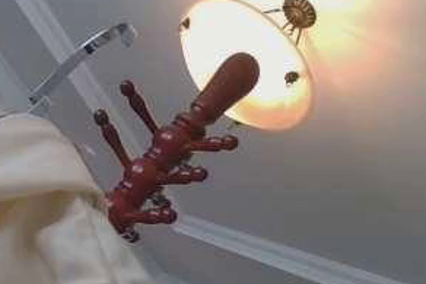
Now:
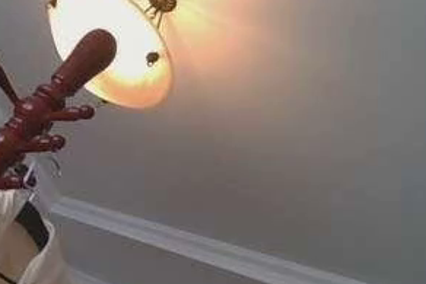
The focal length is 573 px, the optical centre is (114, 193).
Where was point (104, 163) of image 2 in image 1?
[233, 184]
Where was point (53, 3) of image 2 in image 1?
[185, 25]
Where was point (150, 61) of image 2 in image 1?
[289, 81]
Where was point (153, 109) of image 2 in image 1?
[291, 131]
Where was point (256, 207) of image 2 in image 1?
[402, 235]
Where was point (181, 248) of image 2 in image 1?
[315, 275]
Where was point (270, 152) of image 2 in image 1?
[422, 175]
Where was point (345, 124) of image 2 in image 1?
out of view
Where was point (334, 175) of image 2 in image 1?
out of view
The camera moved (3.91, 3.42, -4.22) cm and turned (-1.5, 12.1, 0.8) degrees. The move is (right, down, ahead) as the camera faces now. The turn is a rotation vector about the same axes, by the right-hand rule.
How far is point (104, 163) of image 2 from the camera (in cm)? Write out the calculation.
Match in image 1: (233, 184)
Lens distortion: small
Corrected for the turn = (233, 184) rotated by (1.5, -12.1, -0.8) degrees = (110, 168)
Shift in x = 110 - 104 = 6 px, too small to triangulate
Estimated depth ≈ 366.9 cm
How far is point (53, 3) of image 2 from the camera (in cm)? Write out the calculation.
Match in image 1: (185, 25)
Lens distortion: small
Corrected for the turn = (185, 25) rotated by (1.5, -12.1, -0.8) degrees = (61, 9)
Shift in x = 61 - 53 = 8 px, too small to triangulate
Estimated depth ≈ 202.3 cm
